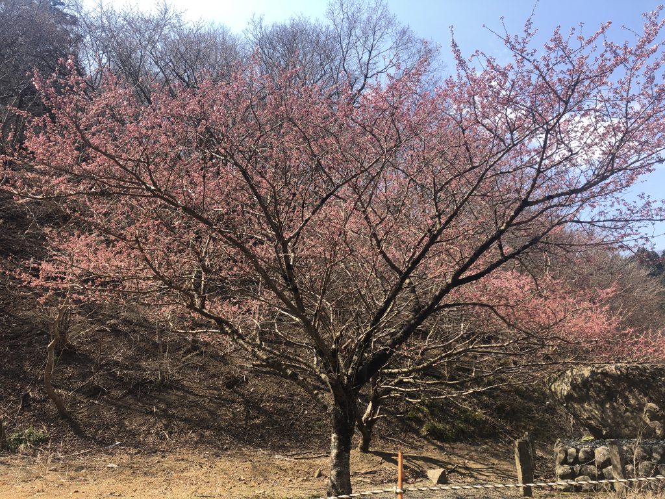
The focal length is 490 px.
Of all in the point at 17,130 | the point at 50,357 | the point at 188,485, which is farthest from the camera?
the point at 17,130

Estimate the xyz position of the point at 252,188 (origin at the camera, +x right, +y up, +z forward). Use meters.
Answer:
(-0.66, 0.51, 4.05)

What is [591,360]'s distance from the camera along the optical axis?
675 centimetres

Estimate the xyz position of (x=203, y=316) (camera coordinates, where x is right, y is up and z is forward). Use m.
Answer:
(-1.35, -0.70, 5.07)

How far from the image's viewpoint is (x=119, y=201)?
6113 mm

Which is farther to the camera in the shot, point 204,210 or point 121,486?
point 121,486

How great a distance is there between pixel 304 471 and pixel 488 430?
449cm

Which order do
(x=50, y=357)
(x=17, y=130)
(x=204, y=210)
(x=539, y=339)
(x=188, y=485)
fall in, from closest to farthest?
1. (x=204, y=210)
2. (x=539, y=339)
3. (x=188, y=485)
4. (x=50, y=357)
5. (x=17, y=130)

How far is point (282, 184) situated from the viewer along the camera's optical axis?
5418 millimetres

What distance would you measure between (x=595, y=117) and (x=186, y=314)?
18.0 feet

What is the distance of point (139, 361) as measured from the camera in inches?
365

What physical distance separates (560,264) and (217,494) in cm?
571

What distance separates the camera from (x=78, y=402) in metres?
8.10

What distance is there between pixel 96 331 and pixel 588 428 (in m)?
8.94

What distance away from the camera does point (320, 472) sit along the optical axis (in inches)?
269

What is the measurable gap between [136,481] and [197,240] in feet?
10.4

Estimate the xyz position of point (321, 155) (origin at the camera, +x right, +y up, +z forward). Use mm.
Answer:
(-112, 926, 4785)

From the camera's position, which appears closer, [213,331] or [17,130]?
[213,331]

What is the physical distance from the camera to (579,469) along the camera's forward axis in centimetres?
642

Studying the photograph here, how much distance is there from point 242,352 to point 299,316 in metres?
4.14

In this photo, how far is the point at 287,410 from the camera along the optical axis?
9.00 m

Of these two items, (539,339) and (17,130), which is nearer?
(539,339)

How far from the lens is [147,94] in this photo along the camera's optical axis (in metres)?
15.5
